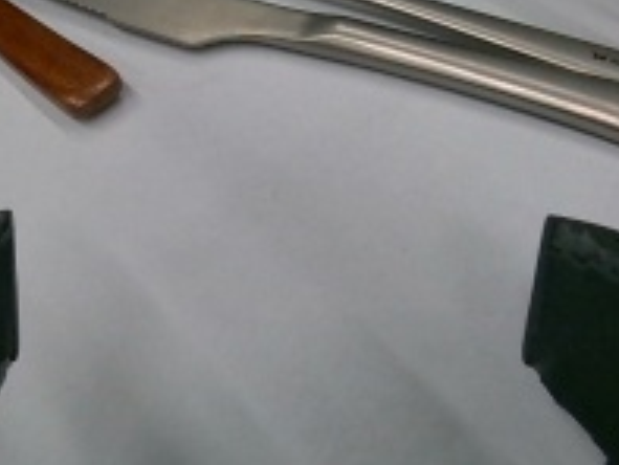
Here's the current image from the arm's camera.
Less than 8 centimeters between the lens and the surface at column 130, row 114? No
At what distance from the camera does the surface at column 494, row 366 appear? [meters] 0.127 meters
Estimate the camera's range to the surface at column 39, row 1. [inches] 7.0 inches
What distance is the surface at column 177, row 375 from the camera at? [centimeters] 12.2 centimeters
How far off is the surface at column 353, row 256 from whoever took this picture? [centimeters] 13.8 centimeters
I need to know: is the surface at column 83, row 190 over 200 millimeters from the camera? No
